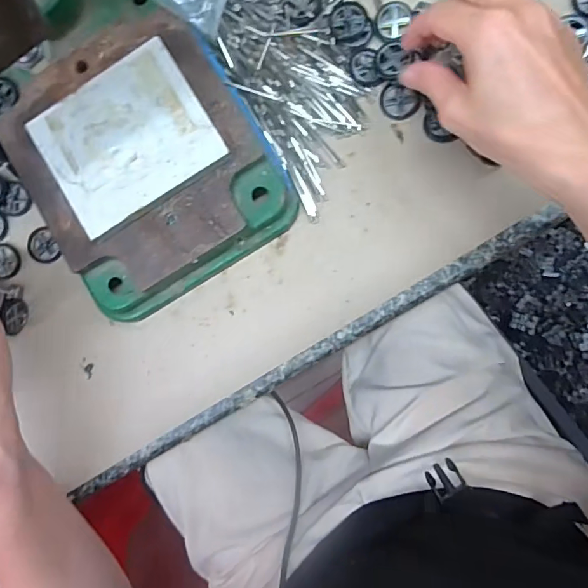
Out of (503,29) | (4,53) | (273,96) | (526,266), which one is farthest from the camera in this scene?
(526,266)

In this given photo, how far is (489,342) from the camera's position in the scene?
508mm

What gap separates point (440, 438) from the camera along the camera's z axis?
451 mm

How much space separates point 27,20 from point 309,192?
0.665 feet

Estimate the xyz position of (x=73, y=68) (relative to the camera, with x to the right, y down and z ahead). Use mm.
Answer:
(-153, -157, 310)

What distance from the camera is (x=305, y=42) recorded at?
0.337 m

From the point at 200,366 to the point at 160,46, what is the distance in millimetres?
219

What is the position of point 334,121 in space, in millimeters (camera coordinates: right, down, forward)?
(29, -125, 337)

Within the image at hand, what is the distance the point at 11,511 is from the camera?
0.259m

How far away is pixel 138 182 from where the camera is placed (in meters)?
0.290

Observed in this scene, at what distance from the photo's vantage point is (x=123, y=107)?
0.294 metres

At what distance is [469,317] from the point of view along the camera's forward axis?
1.722 ft

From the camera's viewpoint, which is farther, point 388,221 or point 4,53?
point 388,221

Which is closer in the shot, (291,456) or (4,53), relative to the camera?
(4,53)

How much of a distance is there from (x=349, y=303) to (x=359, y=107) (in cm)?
14.3

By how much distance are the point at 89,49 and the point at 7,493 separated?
29.1cm

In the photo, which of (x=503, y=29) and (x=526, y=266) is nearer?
(x=503, y=29)

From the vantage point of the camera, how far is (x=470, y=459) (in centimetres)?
43.7

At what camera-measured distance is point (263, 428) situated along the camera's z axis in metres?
0.497

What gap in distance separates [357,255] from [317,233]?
0.108 feet

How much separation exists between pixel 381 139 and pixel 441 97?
0.063 m

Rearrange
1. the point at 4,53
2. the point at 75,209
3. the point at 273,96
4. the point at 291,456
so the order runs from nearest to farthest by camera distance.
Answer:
the point at 4,53 → the point at 75,209 → the point at 273,96 → the point at 291,456

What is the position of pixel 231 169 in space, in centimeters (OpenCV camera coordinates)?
(-4.2, -8.2, 30.1)
